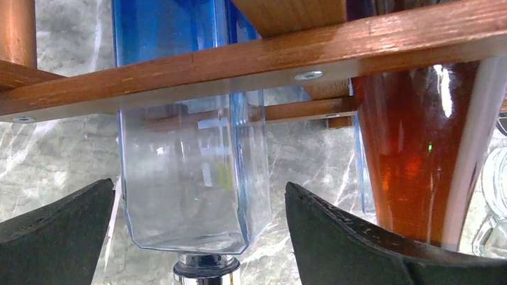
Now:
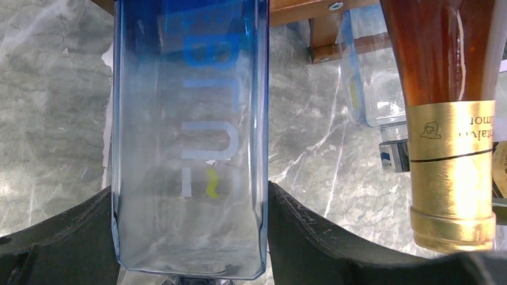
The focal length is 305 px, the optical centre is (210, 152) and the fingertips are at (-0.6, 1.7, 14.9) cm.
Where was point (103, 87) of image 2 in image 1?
[114, 166]
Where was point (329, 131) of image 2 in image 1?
[337, 201]
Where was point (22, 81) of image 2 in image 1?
[47, 164]
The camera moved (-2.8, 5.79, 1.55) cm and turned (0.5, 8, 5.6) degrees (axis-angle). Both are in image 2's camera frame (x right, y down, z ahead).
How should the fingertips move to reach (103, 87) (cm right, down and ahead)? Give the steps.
In image 1: (114, 166)
Lens distortion: small
Without the rotation = (114, 166) rotated by (-0.5, -8, -5.6) degrees = (67, 182)
Disparity in y = 182 - 87 = 95 px
Pixels from centre = 182 - 152 = 30 px
Depth = (focal length * move down - pixels from centre * move ahead) / disparity = (305 * 5.79 - 30 * 1.55) / 95 = (1765.95 - 46.5) / 95 = 1719.45 / 95 = 18.1 cm
Right of the camera = (x - centre x) * depth / focal length = (103 - 210) * 18.1 / 305 = -6.3 cm
Down from the camera = (y - centre y) * depth / focal length = (87 - 152) * 18.1 / 305 = -3.9 cm
From the fingertips = (right, down, depth) - fingertips = (-6.3, -3.9, 18.1) - (-0.6, 1.7, 14.9) = (-5.7, -5.6, 3.2) cm
Between the fingers? no
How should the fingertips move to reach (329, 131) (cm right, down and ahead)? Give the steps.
In image 1: (337, 201)
Lens distortion: small
Without the rotation = (337, 201) rotated by (-0.5, -8, -5.6) degrees = (294, 191)
Disparity in y = 191 - 131 = 60 px
Pixels from centre = 191 - 152 = 39 px
Depth = (focal length * move down - pixels from centre * move ahead) / disparity = (305 * 5.79 - 39 * 1.55) / 60 = (1765.95 - 60.45) / 60 = 1705.5 / 60 = 28.4 cm
Right of the camera = (x - centre x) * depth / focal length = (329 - 210) * 28.4 / 305 = 11.1 cm
Down from the camera = (y - centre y) * depth / focal length = (131 - 152) * 28.4 / 305 = -2.0 cm
From the fingertips = (right, down, depth) - fingertips = (11.1, -2.0, 28.4) - (-0.6, 1.7, 14.9) = (11.7, -3.7, 13.5) cm
Between the fingers? no
